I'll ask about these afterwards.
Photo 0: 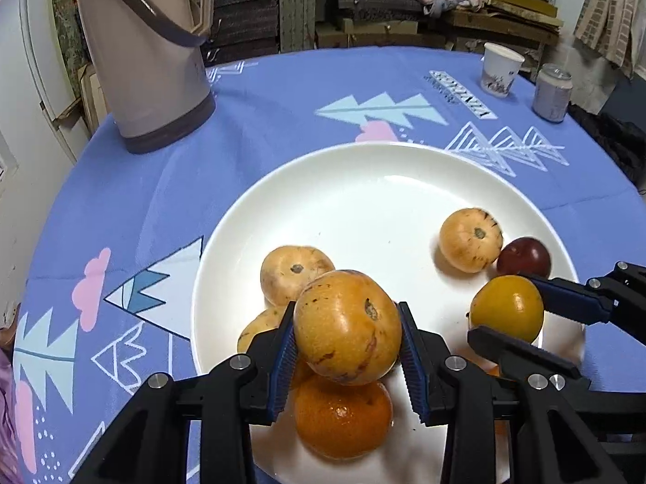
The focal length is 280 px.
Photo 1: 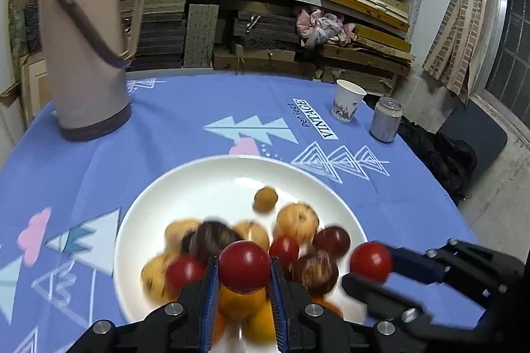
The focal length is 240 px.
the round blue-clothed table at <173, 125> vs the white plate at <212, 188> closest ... the white plate
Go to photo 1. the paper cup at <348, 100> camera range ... 45.6 cm
